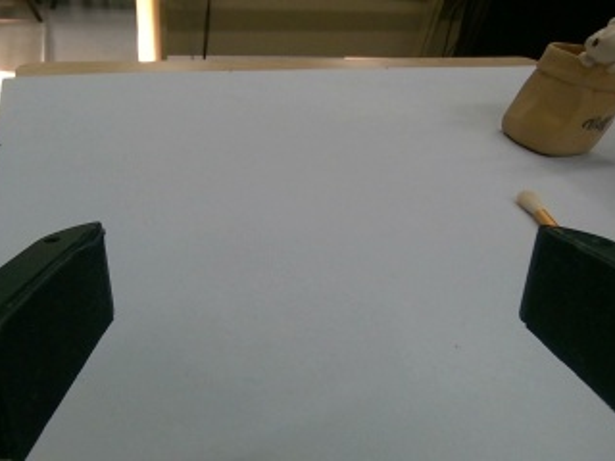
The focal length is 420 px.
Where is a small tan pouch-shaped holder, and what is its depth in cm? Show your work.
Location: (560, 114)
Edge pixels: (533, 73), (611, 122)
Apparent span = √((611 - 533)² + (122 - 73)²) = 92 px
Real span ≈ 7.5 cm
Distance from the camera = focal length × real span / apparent span = 420 × 7.5 / 92 = 34.2 cm
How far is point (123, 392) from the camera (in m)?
0.152
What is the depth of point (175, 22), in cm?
146.4
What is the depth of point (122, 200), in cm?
23.7
